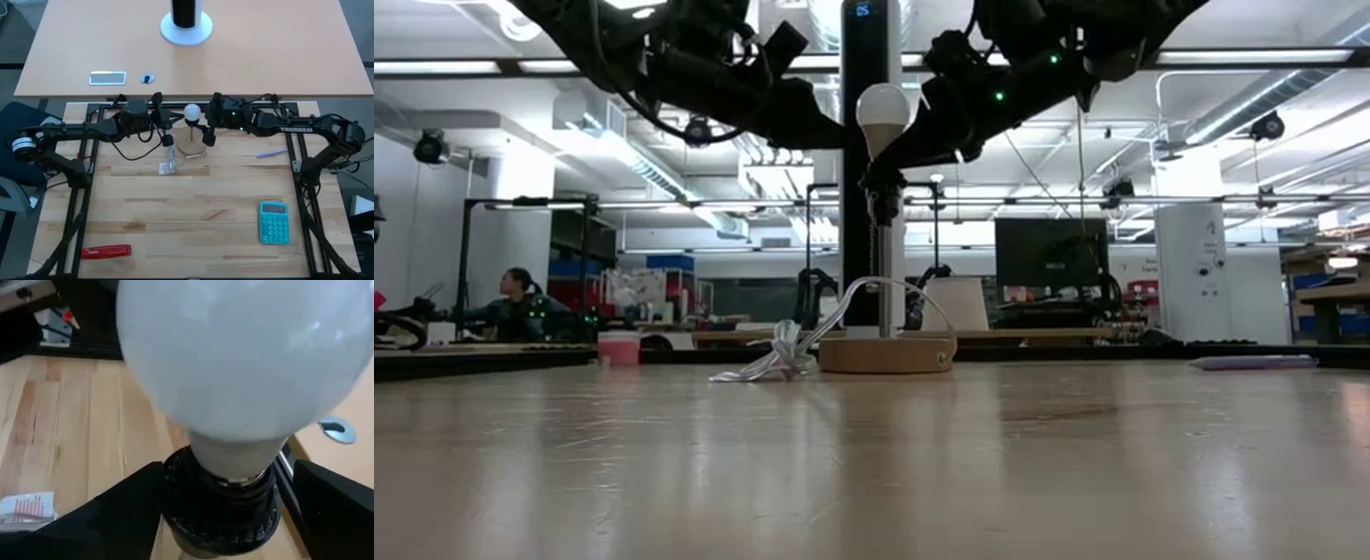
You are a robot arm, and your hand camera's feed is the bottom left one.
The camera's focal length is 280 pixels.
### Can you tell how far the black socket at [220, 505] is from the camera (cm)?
9.8 cm.

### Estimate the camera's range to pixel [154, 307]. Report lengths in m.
0.064 m.

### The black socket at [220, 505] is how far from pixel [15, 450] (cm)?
34.5 cm.

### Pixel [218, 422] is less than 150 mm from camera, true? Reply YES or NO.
YES.

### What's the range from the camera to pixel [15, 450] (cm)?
36.3 cm.

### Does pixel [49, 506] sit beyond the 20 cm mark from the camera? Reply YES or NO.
YES.

